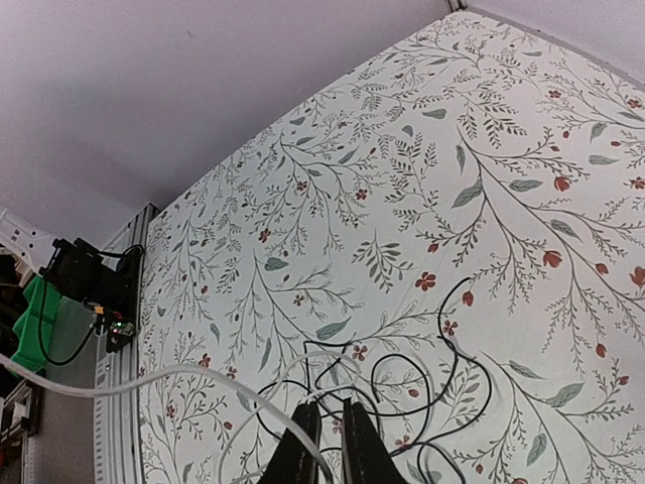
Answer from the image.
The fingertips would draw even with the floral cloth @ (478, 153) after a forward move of 25.4 centimetres.
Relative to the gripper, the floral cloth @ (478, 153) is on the right.
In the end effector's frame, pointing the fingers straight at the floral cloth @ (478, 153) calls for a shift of 15.2 centimetres to the right and 3.3 centimetres up.
